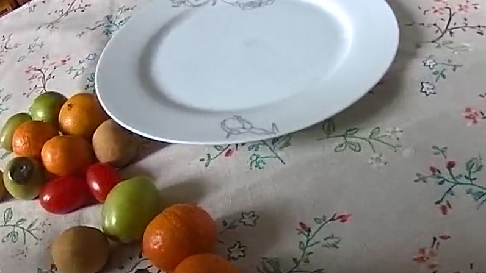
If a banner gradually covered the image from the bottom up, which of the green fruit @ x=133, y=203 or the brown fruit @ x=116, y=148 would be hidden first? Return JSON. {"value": "the green fruit"}
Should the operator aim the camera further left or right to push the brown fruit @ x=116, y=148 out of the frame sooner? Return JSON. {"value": "right"}
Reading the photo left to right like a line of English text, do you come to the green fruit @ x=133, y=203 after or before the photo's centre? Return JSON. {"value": "before"}
